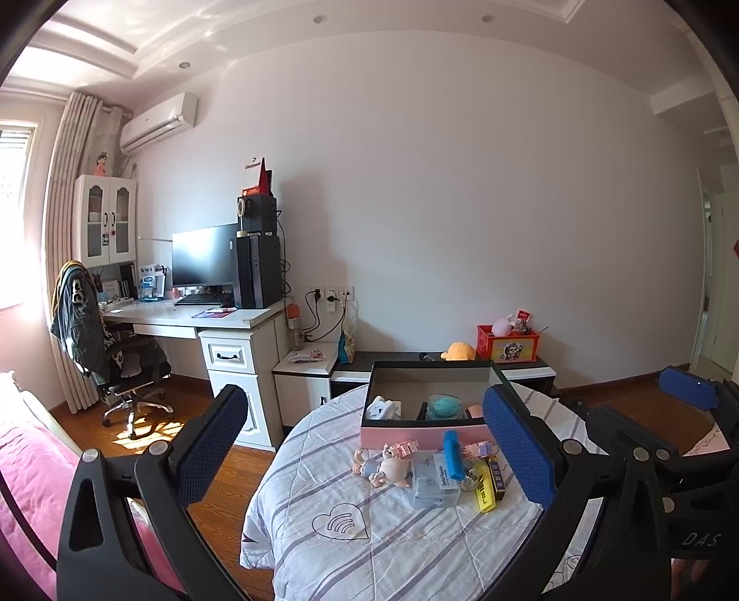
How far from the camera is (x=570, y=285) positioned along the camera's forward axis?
146.1 cm

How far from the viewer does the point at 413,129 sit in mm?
1422

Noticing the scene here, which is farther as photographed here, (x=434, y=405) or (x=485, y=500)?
(x=434, y=405)

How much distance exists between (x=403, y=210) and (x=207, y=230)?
1.168 metres

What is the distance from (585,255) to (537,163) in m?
0.670

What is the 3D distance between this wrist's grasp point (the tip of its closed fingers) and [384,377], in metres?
0.516

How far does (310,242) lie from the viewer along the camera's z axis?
1.602m

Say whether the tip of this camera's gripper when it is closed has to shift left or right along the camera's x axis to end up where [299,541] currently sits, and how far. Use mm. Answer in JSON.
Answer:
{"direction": "left", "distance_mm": 72}

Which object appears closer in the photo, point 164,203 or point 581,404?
point 581,404

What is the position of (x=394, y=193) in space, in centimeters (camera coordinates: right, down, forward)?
(17.5, -62.1, 150.4)

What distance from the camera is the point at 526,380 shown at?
1216mm

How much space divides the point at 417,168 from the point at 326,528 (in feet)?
5.334

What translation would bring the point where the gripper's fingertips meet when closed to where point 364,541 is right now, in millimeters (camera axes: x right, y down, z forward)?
(2, 231, 107)

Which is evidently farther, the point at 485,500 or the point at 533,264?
the point at 533,264

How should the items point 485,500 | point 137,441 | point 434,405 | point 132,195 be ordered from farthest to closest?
point 132,195 → point 137,441 → point 434,405 → point 485,500

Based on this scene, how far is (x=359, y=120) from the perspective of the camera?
1445 millimetres

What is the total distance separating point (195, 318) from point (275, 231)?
25.17 inches

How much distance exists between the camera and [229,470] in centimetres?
111.5

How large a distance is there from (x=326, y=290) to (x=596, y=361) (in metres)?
1.968

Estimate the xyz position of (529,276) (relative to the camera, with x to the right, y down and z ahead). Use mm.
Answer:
(997, -167, 1490)

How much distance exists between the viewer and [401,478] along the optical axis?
0.326 m

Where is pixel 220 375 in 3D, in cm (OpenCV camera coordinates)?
(-68.7, 34.1, 121.8)

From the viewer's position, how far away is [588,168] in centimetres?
130.0

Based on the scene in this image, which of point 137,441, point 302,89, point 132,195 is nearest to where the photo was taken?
point 137,441

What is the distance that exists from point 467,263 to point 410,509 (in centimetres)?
143.5

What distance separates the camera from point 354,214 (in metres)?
1.549

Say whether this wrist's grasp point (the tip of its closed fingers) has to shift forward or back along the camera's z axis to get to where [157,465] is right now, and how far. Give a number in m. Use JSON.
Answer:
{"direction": "back", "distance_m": 0.074}
